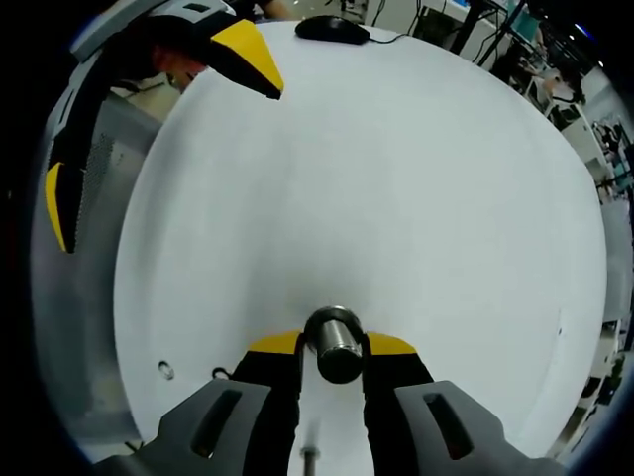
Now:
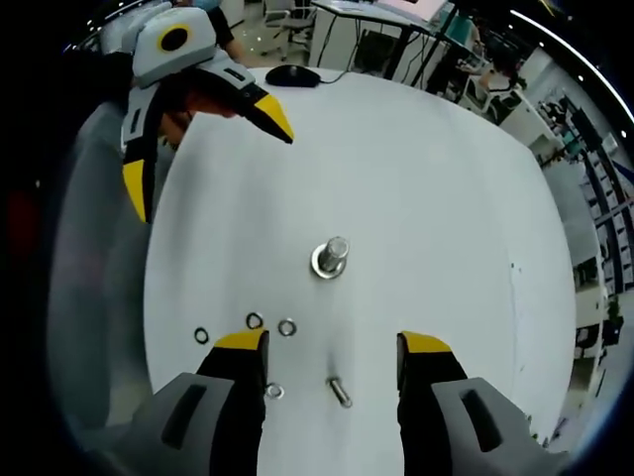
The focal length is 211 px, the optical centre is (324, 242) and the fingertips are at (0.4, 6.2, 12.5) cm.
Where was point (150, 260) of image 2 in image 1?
[119, 265]
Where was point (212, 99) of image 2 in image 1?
[176, 51]
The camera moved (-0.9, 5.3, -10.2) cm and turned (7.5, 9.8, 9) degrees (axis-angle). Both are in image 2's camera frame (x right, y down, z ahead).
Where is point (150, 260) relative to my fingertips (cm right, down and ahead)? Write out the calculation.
Same point in image 1: (119, 265)
Lens distortion: too large to triangulate
Depth by eye ≈ 19.5 cm
Right of the camera ≈ -21.7 cm
Down from the camera ≈ 2.2 cm
Offset = (right, down, depth) − fingertips = (-21.7, 2.2, 19.5) − (0.4, 6.2, 12.5) = (-22.1, -4.0, 7.0) cm
Would closing now pinch that exact spot? no
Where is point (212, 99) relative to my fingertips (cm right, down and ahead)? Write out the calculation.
Same point in image 1: (176, 51)
Lens distortion: too large to triangulate
Depth by eye ≈ 15.7 cm
Right of the camera ≈ -11.5 cm
Down from the camera ≈ -14.8 cm
Offset = (right, down, depth) − fingertips = (-11.5, -14.8, 15.7) − (0.4, 6.2, 12.5) = (-11.9, -21.0, 3.2) cm
Would closing now pinch that exact spot? no
